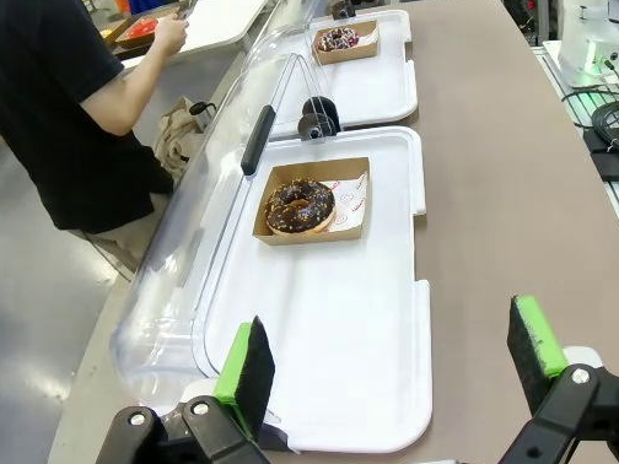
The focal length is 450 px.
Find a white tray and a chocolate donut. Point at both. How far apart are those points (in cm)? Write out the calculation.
White tray: pixel (343, 307), depth ≈ 47.7 cm
Chocolate donut: pixel (300, 209), depth ≈ 56.5 cm
Offset across the image ≈ 11.8 cm
Depth offset = 56.5 − 47.7 = 8.8 cm
Total distance = √(offset across the image² + depth offset²) = √(11.8² + 8.8²) = 14.7 cm
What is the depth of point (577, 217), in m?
0.499
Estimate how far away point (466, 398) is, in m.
0.382
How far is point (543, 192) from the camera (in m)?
0.542
